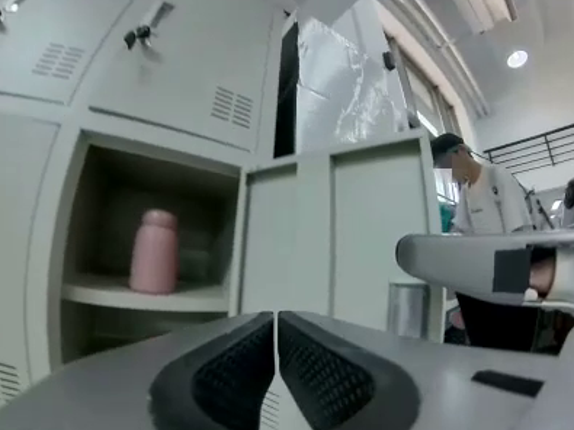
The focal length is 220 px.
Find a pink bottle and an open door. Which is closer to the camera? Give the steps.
Pink bottle: at (154, 250), depth ~ 32.7 cm
Open door: at (339, 227), depth ~ 25.0 cm
Compare the depths: 25.0 < 32.7
Closer: open door
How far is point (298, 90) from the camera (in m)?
0.465
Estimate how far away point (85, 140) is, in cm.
23.8
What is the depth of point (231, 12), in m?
0.375
